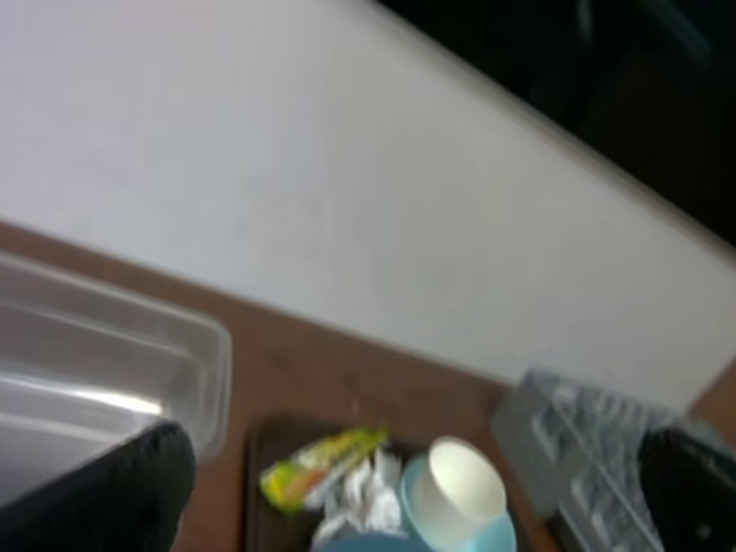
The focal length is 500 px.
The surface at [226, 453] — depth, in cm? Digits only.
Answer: 42.7
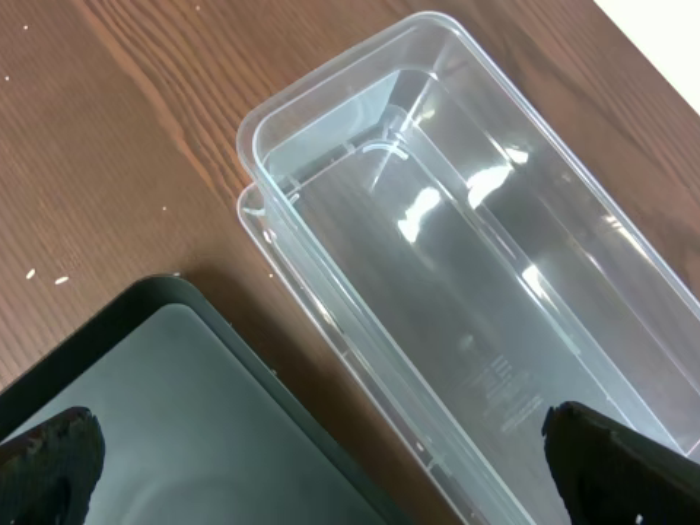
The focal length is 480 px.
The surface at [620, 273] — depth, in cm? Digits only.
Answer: 34.2
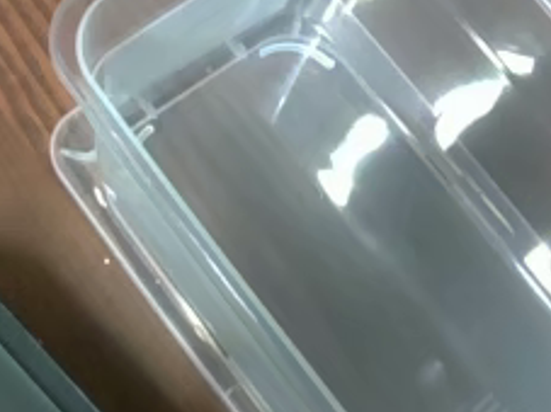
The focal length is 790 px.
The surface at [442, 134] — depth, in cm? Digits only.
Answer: 34.3
